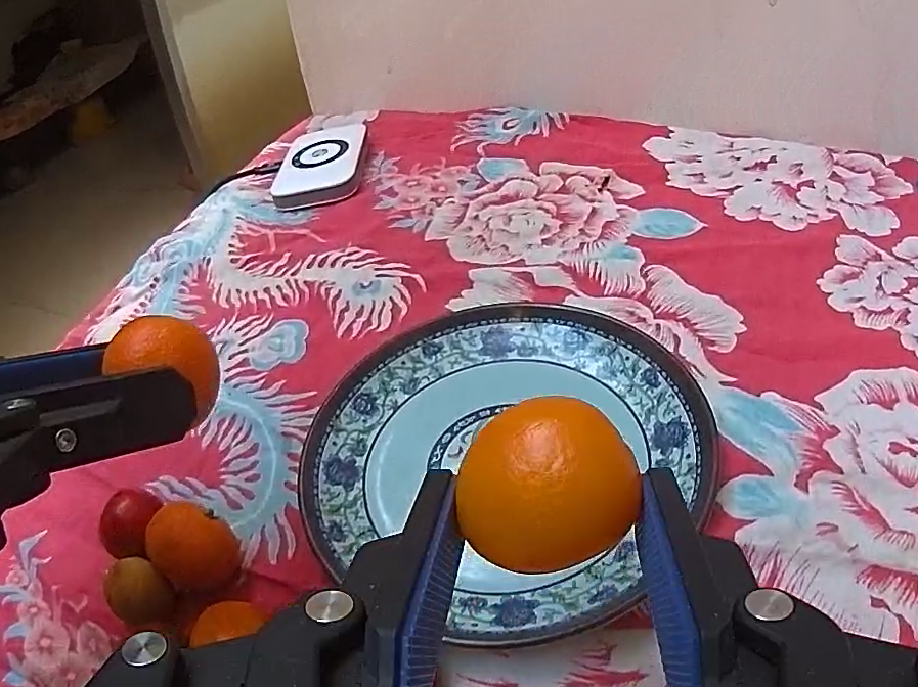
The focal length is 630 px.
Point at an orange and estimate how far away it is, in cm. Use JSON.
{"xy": [549, 485], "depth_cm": 10.4}
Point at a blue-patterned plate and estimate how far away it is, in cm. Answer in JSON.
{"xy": [411, 406], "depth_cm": 24.6}
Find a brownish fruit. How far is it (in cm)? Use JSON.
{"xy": [139, 595], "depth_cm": 16.6}
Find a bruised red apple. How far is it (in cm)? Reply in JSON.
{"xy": [128, 512], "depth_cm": 18.5}
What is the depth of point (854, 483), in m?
0.20
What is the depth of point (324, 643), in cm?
7.0
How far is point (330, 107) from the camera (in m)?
0.49
